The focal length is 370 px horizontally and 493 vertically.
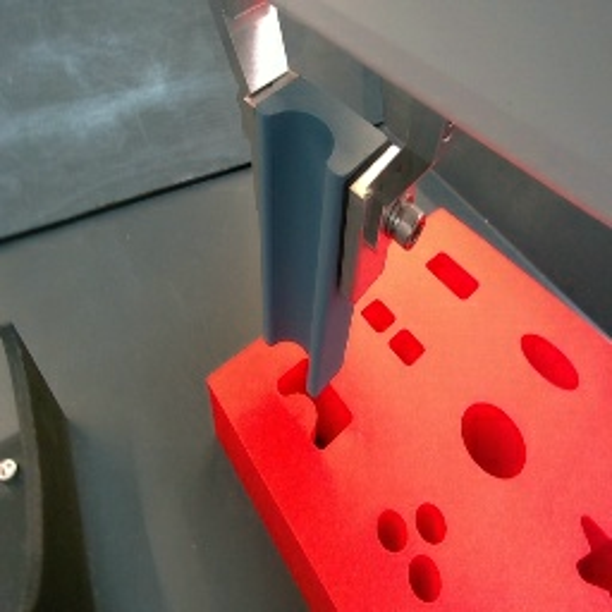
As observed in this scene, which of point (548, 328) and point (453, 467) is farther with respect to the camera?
point (548, 328)

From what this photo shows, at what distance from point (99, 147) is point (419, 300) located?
0.320 meters

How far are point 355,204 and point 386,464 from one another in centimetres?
12.5

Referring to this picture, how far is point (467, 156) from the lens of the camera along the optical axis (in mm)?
412

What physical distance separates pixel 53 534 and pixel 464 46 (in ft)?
0.695

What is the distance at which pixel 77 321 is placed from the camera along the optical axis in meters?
0.296

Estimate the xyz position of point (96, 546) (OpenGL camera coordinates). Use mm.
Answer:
(-117, -104, -213)

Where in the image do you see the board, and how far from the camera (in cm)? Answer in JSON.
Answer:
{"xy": [476, 515], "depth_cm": 18.4}

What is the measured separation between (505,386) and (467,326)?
3.8cm

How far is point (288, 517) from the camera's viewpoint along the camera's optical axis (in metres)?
0.179

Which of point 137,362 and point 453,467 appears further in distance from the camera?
point 137,362

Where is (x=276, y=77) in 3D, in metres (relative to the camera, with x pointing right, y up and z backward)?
(-0.008, 0.060, -0.129)

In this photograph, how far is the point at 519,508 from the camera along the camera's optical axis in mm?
188

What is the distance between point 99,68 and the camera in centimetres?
36.5

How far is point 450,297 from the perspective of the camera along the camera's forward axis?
26.4cm

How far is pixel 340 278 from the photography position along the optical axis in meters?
0.131

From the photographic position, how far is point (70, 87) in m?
0.356

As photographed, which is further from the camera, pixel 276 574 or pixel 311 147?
pixel 276 574
